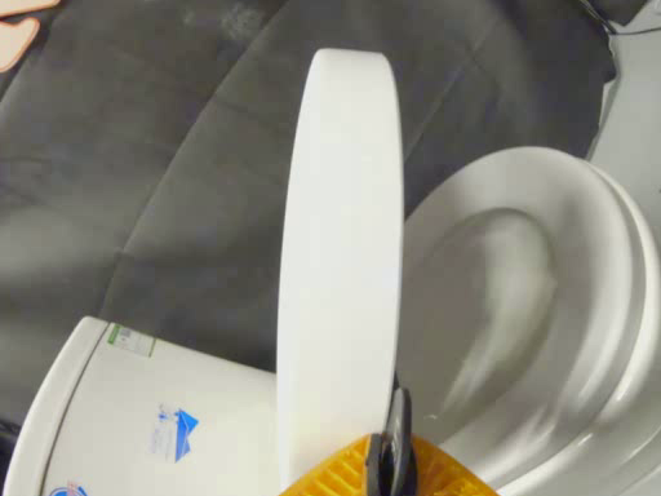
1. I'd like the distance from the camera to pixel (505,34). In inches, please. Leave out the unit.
26.7
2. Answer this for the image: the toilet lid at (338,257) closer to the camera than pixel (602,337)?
Yep.
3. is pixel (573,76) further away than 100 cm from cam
Nope.
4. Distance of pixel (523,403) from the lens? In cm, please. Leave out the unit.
20.7
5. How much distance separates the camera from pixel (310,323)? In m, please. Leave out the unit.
0.126
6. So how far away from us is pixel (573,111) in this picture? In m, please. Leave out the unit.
0.734
